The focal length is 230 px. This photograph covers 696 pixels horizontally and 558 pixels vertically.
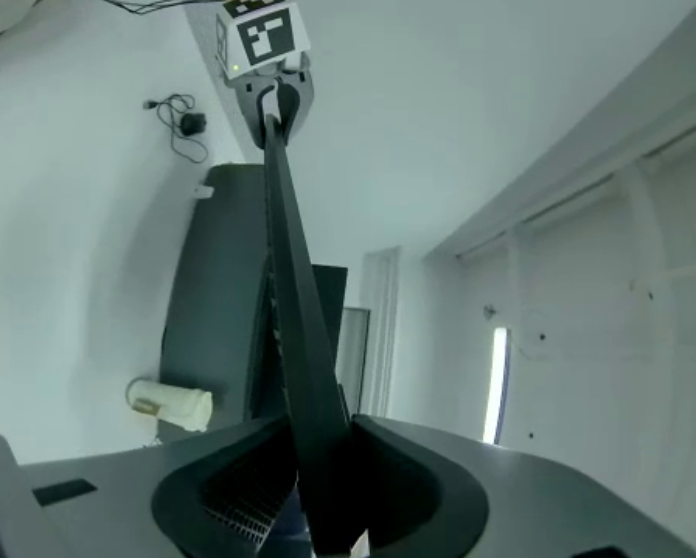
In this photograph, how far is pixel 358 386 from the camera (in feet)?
11.904

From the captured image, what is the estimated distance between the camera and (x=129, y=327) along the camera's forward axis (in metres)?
0.388

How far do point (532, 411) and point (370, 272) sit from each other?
281.2 cm

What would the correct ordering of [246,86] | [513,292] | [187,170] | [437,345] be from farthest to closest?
[437,345], [513,292], [187,170], [246,86]

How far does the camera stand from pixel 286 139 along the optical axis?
30.9cm

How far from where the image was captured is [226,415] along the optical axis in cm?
46.5

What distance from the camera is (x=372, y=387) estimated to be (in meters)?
3.163

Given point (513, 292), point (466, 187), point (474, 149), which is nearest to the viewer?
point (474, 149)

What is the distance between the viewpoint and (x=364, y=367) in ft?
11.742

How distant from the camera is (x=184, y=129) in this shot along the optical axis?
46.5 centimetres

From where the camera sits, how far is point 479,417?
260.5 cm

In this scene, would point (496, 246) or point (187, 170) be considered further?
point (496, 246)

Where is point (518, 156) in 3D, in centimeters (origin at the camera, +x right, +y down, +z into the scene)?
(125.6, -91.7, 146.0)

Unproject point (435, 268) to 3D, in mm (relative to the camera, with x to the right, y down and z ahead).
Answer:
(1380, -181, 3620)

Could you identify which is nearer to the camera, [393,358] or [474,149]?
[474,149]

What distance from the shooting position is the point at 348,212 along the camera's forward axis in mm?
2449

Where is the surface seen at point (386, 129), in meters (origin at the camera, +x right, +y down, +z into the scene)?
(0.252, -0.955, 1.386)

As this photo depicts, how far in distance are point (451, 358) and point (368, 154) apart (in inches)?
117.60

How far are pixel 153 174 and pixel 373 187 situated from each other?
182.3cm

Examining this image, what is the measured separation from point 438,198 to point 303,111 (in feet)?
7.008

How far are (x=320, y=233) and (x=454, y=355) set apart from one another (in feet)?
8.553

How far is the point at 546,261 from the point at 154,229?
10.548ft

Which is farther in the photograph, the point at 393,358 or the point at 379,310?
the point at 379,310
